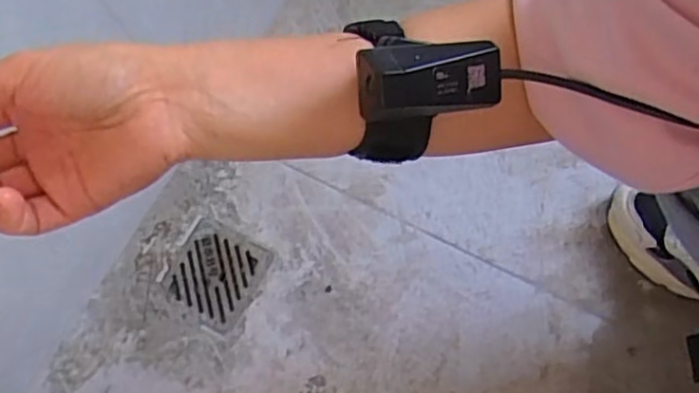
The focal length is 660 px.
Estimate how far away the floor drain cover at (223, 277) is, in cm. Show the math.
Endpoints: (234, 230), (184, 317)
True span: about 10.8 cm
Span in pixels = sqrt((234 - 184)^2 + (317 - 230)^2) = 100 px
Distance from the camera = focal length * true span / span in pixels = 660 * 10.8 / 100 = 71.3 cm
